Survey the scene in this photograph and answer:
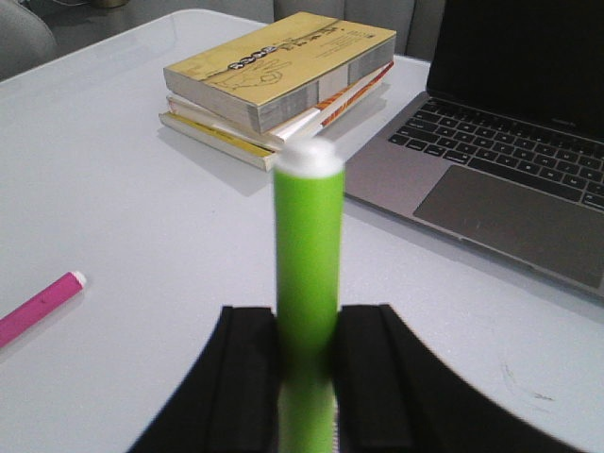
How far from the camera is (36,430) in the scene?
0.267 m

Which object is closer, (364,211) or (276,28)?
(364,211)

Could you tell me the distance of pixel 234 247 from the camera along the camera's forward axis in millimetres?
372

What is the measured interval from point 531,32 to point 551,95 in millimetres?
64

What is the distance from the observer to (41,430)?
267mm

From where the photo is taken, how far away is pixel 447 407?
0.075 meters

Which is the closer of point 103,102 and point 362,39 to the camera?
point 362,39

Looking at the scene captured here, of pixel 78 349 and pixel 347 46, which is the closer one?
pixel 78 349

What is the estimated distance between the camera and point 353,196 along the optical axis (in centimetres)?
40.2

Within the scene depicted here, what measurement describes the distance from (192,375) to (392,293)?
10.27 inches

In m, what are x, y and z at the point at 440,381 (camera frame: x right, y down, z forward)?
(0.025, 0.029, 0.082)

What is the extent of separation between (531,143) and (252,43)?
1.008 feet

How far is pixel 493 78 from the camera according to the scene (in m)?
0.489

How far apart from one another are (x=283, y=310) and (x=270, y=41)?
47.1 centimetres

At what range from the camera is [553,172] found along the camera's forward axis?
41.3 centimetres

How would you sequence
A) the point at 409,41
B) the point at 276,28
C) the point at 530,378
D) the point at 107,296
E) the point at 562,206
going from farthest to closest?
the point at 409,41 → the point at 276,28 → the point at 562,206 → the point at 107,296 → the point at 530,378

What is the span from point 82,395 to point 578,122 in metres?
0.488

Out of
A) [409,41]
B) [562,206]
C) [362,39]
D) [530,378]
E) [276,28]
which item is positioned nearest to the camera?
[530,378]

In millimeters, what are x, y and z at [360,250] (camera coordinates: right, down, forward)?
(49, 27, 364)

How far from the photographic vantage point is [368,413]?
0.261ft

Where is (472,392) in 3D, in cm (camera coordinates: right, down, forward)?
(2.9, 3.0, 7.9)

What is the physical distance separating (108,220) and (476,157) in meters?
0.337

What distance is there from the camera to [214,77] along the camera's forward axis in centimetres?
45.2
